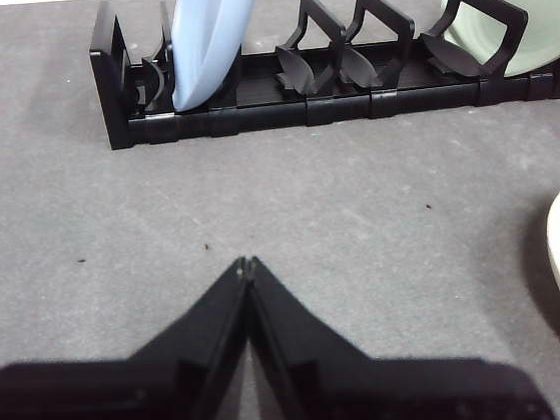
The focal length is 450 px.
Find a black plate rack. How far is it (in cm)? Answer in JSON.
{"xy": [290, 86], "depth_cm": 41.0}
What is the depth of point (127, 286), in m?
0.252
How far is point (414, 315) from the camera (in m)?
0.235
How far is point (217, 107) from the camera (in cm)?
36.0
